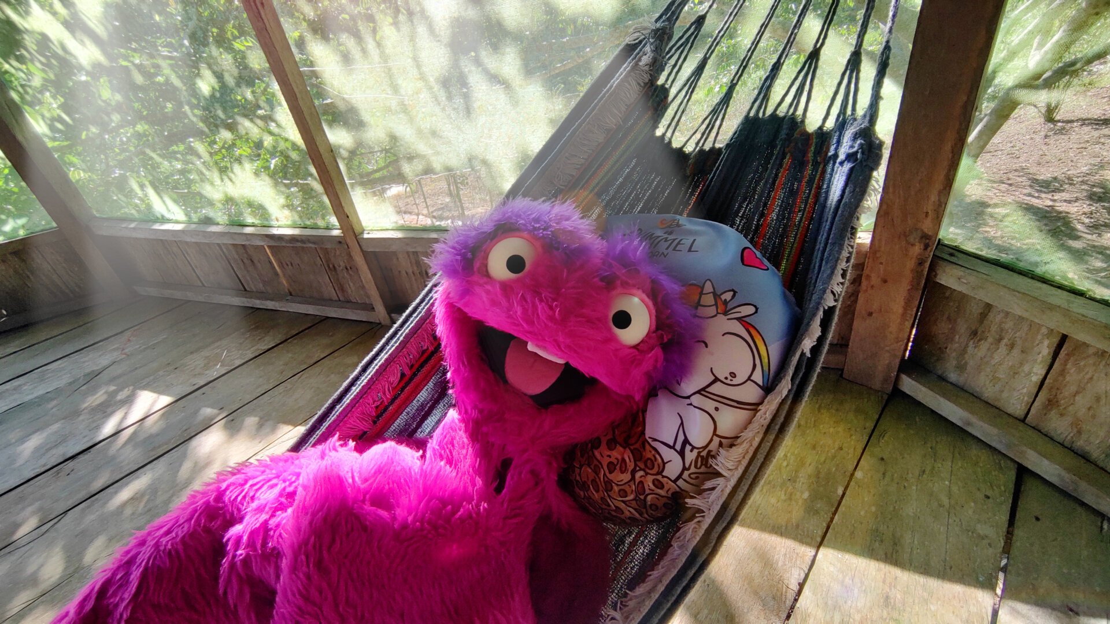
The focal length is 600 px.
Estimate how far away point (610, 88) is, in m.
1.044
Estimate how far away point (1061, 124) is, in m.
1.052
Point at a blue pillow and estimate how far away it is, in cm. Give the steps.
Pixel: (721, 343)
Opposite edges: (695, 492), (717, 223)
Size in pixels = sqrt((717 - 695)^2 + (492 - 223)^2) = 270 px
True size: about 32.2 cm
Distance from the camera = focal length * true size / size in pixels = 600 * 32.2 / 270 = 71.6 cm
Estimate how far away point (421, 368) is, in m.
1.039
